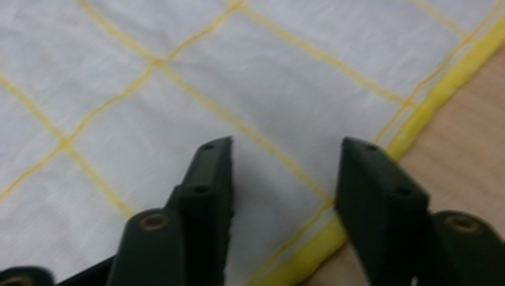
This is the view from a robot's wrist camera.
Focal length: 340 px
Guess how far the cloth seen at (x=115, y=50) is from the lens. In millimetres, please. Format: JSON {"value_mm": 141}
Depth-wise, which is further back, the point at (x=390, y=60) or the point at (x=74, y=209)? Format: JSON {"value": "point at (x=390, y=60)"}
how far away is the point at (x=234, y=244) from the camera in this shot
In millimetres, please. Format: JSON {"value_mm": 106}
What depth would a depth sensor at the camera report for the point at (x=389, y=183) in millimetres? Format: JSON {"value_mm": 71}
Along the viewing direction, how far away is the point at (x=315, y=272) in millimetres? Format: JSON {"value_mm": 103}
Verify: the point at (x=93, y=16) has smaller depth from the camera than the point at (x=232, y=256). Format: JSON {"value": false}
